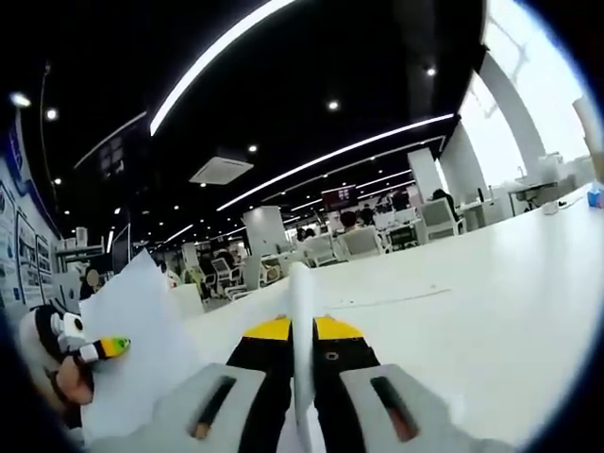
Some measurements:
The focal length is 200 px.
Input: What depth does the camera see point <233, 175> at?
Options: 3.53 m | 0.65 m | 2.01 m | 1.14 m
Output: 3.53 m
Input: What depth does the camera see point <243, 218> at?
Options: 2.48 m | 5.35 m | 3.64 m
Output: 5.35 m
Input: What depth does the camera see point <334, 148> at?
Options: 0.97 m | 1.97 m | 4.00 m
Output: 4.00 m
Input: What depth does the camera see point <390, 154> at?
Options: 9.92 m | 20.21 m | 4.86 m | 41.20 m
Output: 4.86 m
